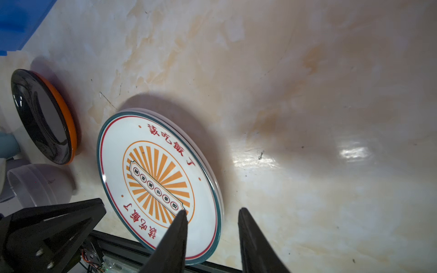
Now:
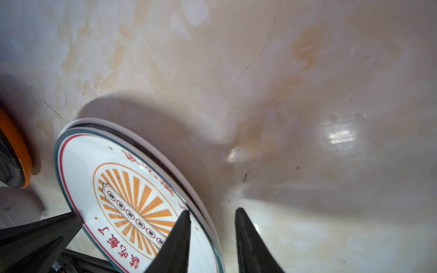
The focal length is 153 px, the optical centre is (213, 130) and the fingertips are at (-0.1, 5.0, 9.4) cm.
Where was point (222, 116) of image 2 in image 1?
[247, 106]
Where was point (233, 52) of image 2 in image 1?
[259, 60]
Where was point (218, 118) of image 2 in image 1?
[243, 108]
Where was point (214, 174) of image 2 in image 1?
[236, 152]
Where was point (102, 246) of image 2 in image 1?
[126, 220]
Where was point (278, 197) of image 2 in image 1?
[286, 172]
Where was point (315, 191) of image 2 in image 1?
[316, 166]
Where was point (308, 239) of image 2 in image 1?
[309, 208]
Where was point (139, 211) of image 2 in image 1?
[159, 181]
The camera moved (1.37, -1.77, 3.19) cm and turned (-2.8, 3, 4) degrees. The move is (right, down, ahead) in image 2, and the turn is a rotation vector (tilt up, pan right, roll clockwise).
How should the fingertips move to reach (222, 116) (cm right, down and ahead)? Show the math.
In image 1: (247, 106)
Lens distortion: small
Without the rotation = (247, 106) rotated by (2.8, -3, -4) degrees = (237, 97)
Parallax in y = 97 - 116 = -19 px
Pixels from centre = 97 - 130 = -33 px
Depth = (focal length · move down - pixels from centre · move ahead) / parallax = (153 · (-1.77) - (-33) · 3.19) / (-19) = (-270.81 - (-105.27)) / (-19) = -165.54 / (-19) = 8.7 cm
Right of the camera = (x - centre x) · depth / focal length = (222 - 213) · 8.7 / 153 = 0.5 cm
Down from the camera = (y - centre y) · depth / focal length = (116 - 130) · 8.7 / 153 = -0.8 cm
Offset = (right, down, depth) - fingertips = (0.5, -0.8, 8.7) - (-0.1, 5.0, 9.4) = (0.6, -5.8, -0.7) cm
Between the fingers? no
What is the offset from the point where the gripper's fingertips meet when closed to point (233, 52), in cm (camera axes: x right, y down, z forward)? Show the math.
In image 1: (259, 60)
Lens distortion: small
Without the rotation = (259, 60) rotated by (2.8, -3, -4) degrees = (246, 49)
Parallax in x = 246 - 233 = 13 px
Pixels from centre = 246 - 213 = 33 px
Depth = (focal length · move right - pixels from centre · move ahead) / parallax = (153 · 1.37 - 33 · 3.19) / 13 = (209.61 - 105.27) / 13 = 104.34 / 13 = 8.0 cm
Right of the camera ≈ 1.1 cm
Down from the camera ≈ -3.8 cm
Offset = (right, down, depth) - fingertips = (1.1, -3.8, 8.0) - (-0.1, 5.0, 9.4) = (1.2, -8.8, -1.4) cm
Between the fingers? no
